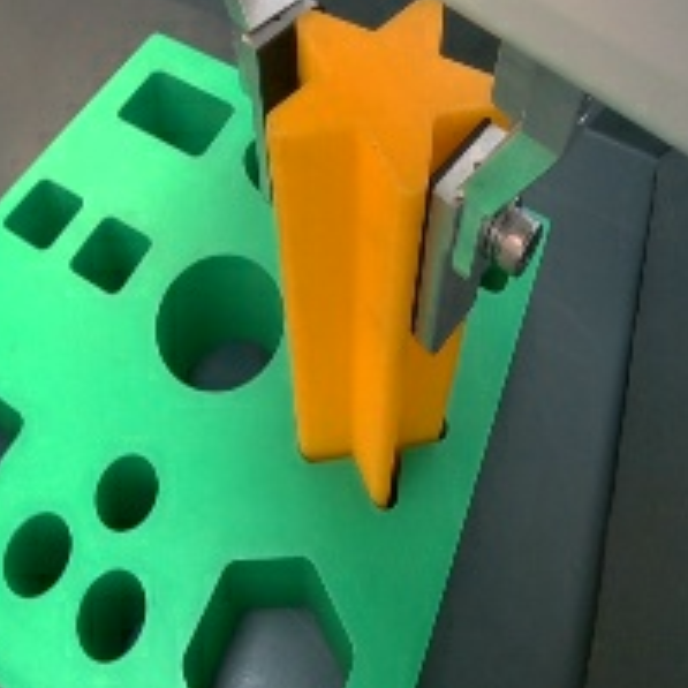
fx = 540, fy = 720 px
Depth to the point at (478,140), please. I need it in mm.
Measured from the camera, the point at (478,140) is 114 mm away.

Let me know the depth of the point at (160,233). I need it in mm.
Looking through the camera, the point at (160,233) is about 239 mm away.

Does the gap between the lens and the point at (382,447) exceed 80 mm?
Yes.

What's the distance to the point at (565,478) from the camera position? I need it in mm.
The estimated depth of the point at (565,478) from the camera is 256 mm.

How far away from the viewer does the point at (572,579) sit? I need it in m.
The depth of the point at (572,579) is 0.236 m.

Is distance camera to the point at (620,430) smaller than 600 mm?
Yes.

